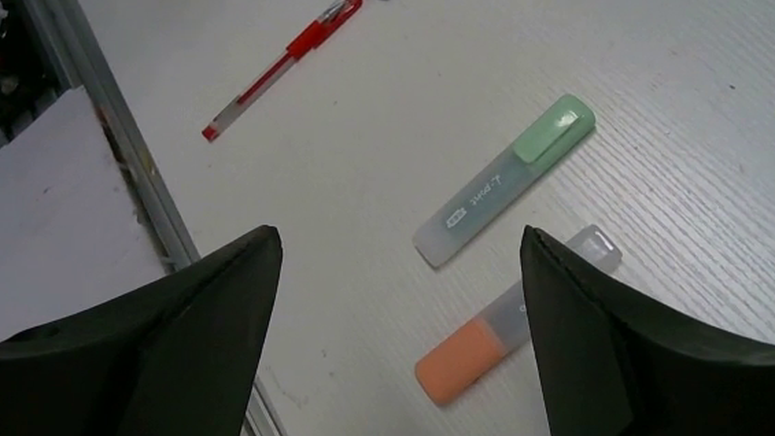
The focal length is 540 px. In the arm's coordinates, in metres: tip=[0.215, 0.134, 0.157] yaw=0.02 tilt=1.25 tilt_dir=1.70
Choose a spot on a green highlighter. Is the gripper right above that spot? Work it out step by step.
Green highlighter: pixel (505, 180)
Where the gripper would land: (496, 299)
Error right in the picture: about 0.008 m
Error up in the picture: about 0.062 m
Picture right, in the arm's axes = (cos(yaw), sin(yaw)) = (cos(0.02), sin(0.02)) = (1.000, 0.020)
Picture up, in the arm's axes = (-sin(yaw), cos(yaw)) = (-0.020, 1.000)
Move = error right * picture right + error up * picture up = 0.008 * (1.000, 0.020) + 0.062 * (-0.020, 1.000) = (0.007, 0.062) m
Target = tip + move = (0.215, 0.134) + (0.007, 0.062) = (0.222, 0.196) m
Length of the move = sqrt(0.007^2 + 0.062^2) = 0.062 m
Lined up (within 0.02 m)? 0.062 >= 0.02, so no
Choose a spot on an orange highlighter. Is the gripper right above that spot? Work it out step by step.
Orange highlighter: pixel (512, 335)
Where the gripper would land: (496, 299)
Error right in the picture: about 0.008 m
Error up in the picture: about -0.017 m
Picture right, in the arm's axes = (cos(yaw), sin(yaw)) = (cos(0.02), sin(0.02)) = (1.000, 0.020)
Picture up, in the arm's axes = (-sin(yaw), cos(yaw)) = (-0.020, 1.000)
Move = error right * picture right + error up * picture up = 0.008 * (1.000, 0.020) + (-0.017) * (-0.020, 1.000) = (0.008, -0.017) m
Target = tip + move = (0.215, 0.134) + (0.008, -0.017) = (0.223, 0.117) m
Length of the move = sqrt(0.008^2 + (-0.017)^2) = 0.019 m
Lined up (within 0.02 m)? 0.019 < 0.02, so yes
